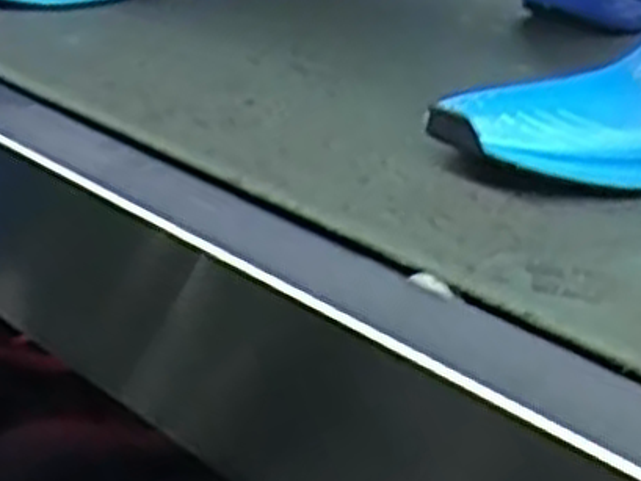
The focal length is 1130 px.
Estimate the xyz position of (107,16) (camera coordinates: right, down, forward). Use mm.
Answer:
(-145, -153, 786)

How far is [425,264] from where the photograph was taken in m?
0.44

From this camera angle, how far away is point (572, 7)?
0.84 m

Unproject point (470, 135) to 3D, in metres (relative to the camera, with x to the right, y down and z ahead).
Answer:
(0.066, -0.046, 0.492)

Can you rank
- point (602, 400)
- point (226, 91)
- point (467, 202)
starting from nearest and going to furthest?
point (602, 400) < point (467, 202) < point (226, 91)

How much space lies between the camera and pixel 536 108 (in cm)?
58.4

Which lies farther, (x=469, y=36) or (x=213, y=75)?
(x=469, y=36)

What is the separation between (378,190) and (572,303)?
4.69 inches

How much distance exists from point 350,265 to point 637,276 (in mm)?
115

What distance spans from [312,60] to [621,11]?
30.1 cm

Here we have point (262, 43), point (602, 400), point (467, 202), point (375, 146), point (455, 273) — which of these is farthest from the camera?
point (262, 43)

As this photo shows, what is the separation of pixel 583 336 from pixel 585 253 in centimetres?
6.3

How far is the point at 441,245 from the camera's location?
0.45 meters

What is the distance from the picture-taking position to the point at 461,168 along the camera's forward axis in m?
0.53

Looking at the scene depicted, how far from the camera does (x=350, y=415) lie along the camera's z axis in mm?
717

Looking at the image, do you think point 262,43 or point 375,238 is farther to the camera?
point 262,43

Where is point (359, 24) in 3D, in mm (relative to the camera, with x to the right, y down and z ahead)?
(27, -149, 775)

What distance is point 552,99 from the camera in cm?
59.2

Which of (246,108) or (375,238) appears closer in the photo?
(375,238)

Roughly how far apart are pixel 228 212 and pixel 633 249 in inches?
6.56

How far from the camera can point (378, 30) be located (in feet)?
2.50

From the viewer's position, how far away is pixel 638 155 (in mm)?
542

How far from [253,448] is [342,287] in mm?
354
